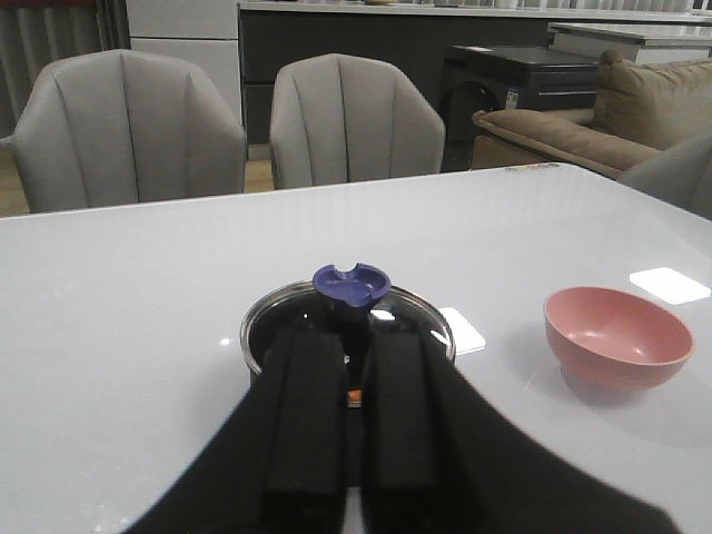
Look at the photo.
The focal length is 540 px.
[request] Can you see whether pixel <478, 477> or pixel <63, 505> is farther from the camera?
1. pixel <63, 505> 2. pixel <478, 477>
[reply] 1
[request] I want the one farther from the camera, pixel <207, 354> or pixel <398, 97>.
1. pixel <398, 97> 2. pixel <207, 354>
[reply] 1
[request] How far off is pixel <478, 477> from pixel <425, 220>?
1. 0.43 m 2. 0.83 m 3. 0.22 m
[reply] 2
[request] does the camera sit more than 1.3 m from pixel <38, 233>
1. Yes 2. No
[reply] 2
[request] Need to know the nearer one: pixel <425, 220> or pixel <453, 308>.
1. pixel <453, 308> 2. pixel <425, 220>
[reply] 1
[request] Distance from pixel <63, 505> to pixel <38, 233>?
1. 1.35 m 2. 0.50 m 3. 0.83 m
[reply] 2
